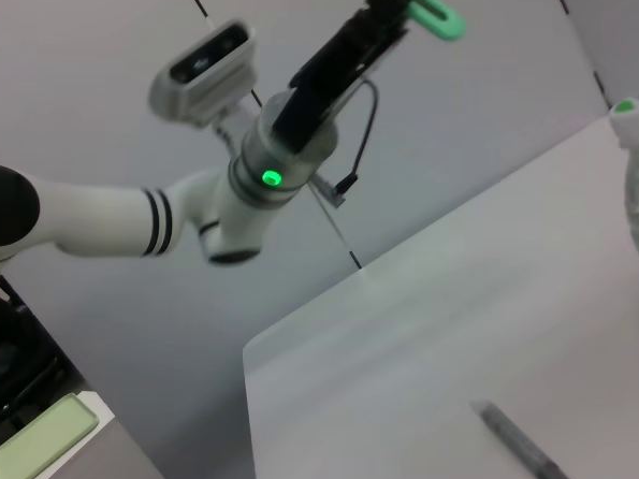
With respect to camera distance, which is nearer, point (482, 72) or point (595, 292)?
point (595, 292)

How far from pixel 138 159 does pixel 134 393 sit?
320mm

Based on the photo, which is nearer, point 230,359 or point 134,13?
point 134,13

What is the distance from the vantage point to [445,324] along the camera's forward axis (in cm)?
62.4

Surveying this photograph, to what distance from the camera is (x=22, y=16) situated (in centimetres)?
78.0

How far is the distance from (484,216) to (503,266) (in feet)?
0.52

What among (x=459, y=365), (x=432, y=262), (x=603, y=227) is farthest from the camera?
(x=432, y=262)

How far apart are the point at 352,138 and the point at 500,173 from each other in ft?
0.70

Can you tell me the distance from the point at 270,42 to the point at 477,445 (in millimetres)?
567

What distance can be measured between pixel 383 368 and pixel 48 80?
0.54 metres

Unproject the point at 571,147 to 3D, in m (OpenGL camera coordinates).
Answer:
(0.330, 0.120, -0.856)

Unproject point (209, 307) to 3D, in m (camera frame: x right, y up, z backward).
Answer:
(-0.149, -0.093, -0.885)

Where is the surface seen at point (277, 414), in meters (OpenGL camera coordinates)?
(-0.042, -0.173, -0.649)

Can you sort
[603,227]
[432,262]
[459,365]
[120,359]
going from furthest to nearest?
[120,359] → [432,262] → [603,227] → [459,365]

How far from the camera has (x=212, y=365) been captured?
2.962 ft

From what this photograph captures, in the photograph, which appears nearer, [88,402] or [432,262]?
[432,262]

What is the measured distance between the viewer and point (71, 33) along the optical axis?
79.2 cm

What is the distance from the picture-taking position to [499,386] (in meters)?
0.50

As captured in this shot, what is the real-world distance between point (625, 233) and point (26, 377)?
3.07m

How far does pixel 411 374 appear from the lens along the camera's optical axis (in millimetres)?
580

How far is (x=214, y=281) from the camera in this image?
0.88 meters

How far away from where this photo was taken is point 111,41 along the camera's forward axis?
31.50 inches

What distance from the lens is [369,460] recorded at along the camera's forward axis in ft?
1.65
